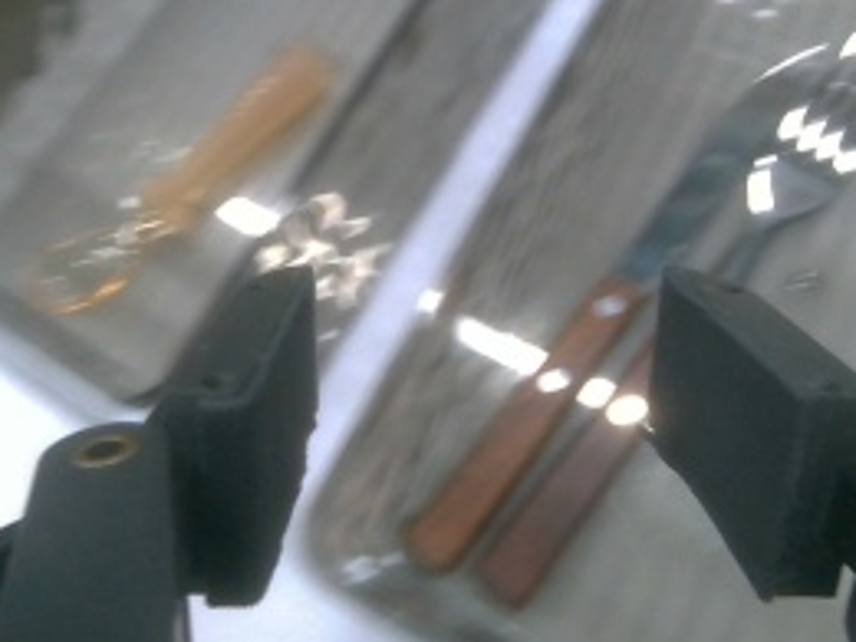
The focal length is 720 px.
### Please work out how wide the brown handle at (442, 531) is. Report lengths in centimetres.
1.6cm

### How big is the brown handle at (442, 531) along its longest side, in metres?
0.105m

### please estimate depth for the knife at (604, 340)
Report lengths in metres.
0.217m

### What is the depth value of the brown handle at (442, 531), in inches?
7.9in

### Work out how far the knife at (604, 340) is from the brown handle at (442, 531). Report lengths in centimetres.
7.3cm

